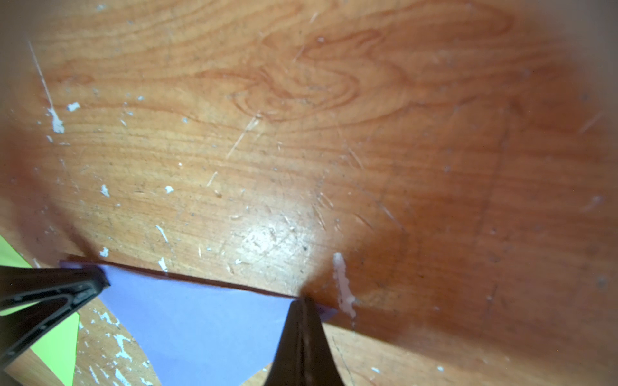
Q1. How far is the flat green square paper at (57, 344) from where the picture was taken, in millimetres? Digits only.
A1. 214

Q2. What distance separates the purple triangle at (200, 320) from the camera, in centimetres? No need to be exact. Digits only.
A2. 12

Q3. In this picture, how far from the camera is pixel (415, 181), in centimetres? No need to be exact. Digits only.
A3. 7

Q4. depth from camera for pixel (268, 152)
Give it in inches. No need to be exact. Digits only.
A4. 3

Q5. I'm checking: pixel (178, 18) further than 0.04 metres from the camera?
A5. yes

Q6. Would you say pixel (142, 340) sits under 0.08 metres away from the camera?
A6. no

